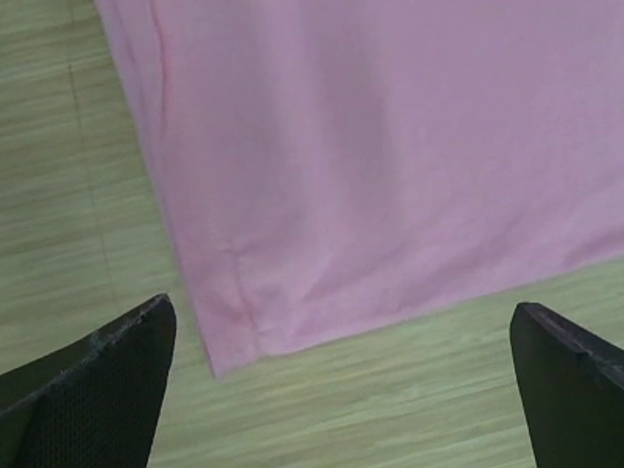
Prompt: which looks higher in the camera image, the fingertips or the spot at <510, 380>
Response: In the camera image, the fingertips appear higher than the spot at <510, 380>.

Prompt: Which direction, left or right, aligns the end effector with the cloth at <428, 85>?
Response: Right, no doubt.

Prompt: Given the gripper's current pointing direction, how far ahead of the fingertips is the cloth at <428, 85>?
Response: 11.2 centimetres along the approach axis.

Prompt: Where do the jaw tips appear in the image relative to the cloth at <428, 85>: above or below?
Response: The jaw tips appear below the cloth at <428, 85> in the image.

